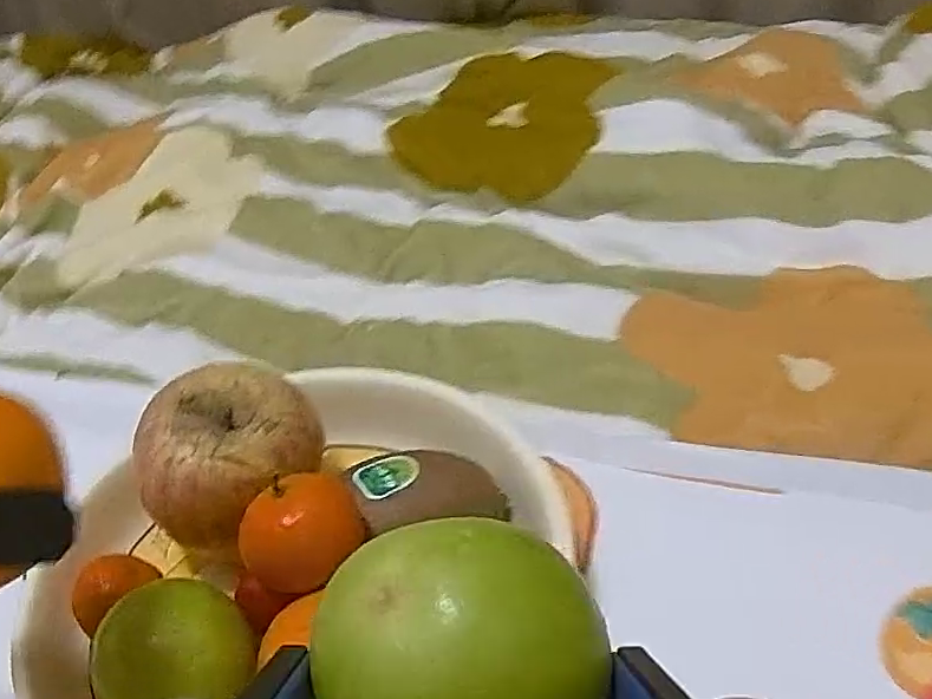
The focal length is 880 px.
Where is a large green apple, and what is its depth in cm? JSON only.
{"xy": [456, 644], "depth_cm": 12.0}
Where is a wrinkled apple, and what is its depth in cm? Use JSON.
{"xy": [220, 430], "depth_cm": 29.5}
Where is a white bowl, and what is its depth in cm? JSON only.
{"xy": [378, 409], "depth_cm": 34.9}
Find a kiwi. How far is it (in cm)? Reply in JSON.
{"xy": [397, 489], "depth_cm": 29.1}
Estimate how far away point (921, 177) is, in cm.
67.5
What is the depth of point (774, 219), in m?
0.699
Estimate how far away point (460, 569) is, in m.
0.126
